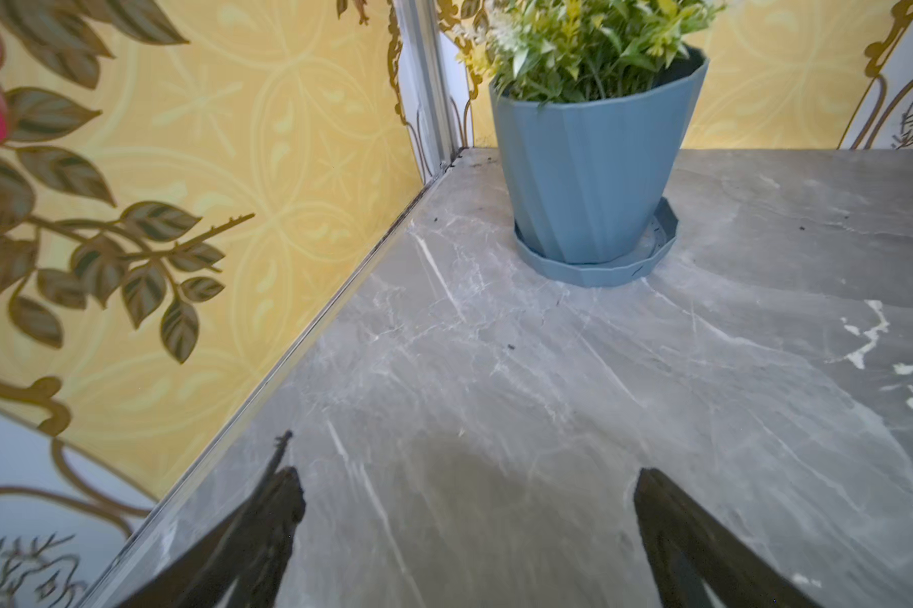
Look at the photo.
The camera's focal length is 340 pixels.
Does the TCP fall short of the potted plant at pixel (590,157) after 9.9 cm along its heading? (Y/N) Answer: Y
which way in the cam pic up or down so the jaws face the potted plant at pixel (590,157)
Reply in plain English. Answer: Camera frame says up.
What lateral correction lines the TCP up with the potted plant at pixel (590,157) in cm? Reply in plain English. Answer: Roughly 7.5 cm to the right.
